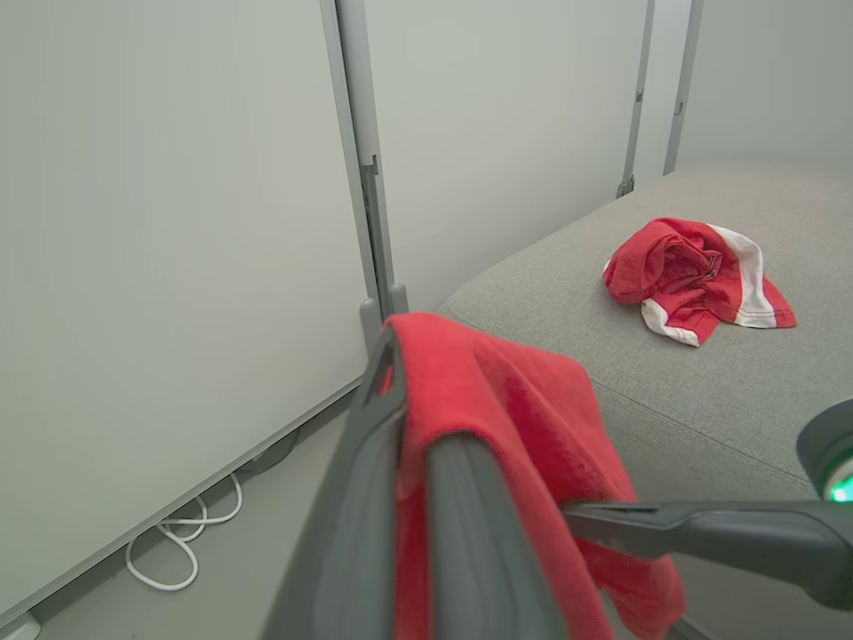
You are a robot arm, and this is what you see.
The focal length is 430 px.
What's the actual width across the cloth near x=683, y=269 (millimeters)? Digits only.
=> 164
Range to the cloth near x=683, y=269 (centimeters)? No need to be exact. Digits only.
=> 48
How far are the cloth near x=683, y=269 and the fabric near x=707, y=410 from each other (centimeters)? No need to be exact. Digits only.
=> 17
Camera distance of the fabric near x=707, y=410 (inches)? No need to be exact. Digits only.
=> 15
